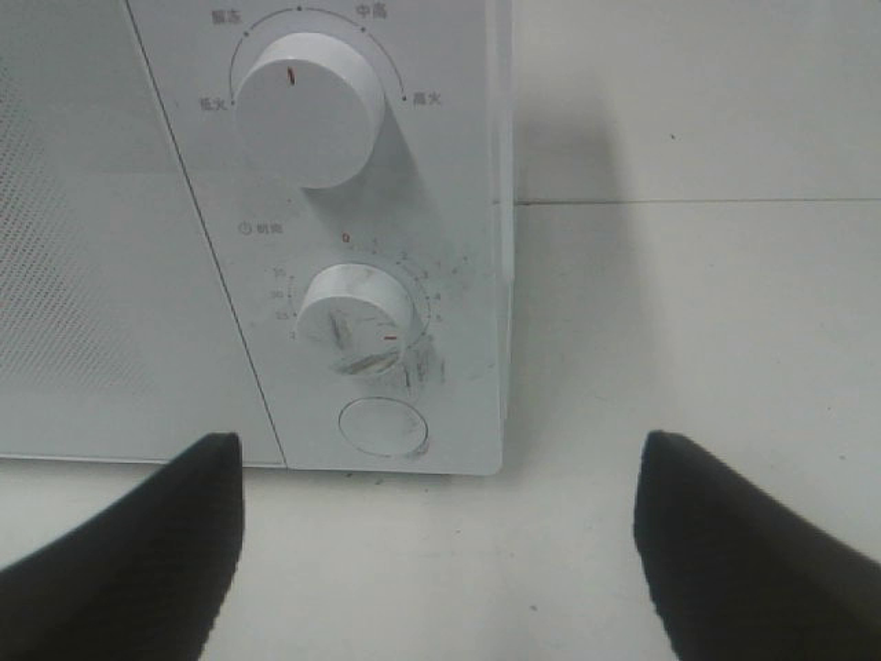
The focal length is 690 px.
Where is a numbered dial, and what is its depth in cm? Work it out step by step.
Pixel: (310, 99)
Edges: (278, 175), (344, 43)
Size in pixels = sqrt((344 - 278)^2 + (175 - 43)^2) = 148 px
True size ≈ 3.9 cm
Distance = focal length * true size / size in pixels = 690 * 3.9 / 148 = 18.2 cm
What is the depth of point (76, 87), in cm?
19.7
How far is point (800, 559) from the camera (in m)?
0.079
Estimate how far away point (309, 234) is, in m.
0.219
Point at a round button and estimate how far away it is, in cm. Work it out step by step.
Pixel: (383, 427)
Edges: (340, 427), (427, 427)
Size in pixels = 427 - 340 = 87 px
True size ≈ 3.5 cm
Distance = focal length * true size / size in pixels = 690 * 3.5 / 87 = 27.8 cm
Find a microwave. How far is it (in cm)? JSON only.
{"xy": [258, 192], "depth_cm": 21.2}
